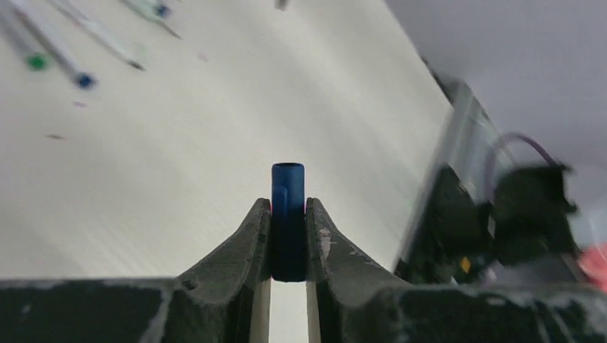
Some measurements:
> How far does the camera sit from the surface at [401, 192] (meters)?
About 0.463 meters
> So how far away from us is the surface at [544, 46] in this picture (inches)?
About 23.3 inches
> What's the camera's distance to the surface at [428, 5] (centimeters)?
About 62.1 centimeters
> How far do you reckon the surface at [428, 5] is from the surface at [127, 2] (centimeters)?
About 48.6 centimeters
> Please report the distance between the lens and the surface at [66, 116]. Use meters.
About 0.241 meters
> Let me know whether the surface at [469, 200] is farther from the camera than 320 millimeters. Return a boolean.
True
